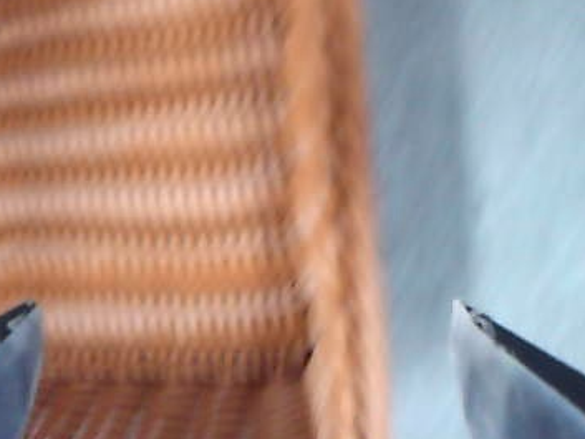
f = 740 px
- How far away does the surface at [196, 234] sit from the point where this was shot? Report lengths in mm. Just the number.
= 263
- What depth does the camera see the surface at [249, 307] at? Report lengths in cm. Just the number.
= 26.1
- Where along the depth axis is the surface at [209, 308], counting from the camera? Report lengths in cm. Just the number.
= 26.5
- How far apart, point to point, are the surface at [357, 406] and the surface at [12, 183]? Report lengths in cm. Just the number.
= 21.7
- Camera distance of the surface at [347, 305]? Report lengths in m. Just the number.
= 0.216
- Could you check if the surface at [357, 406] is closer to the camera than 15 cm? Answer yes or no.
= yes
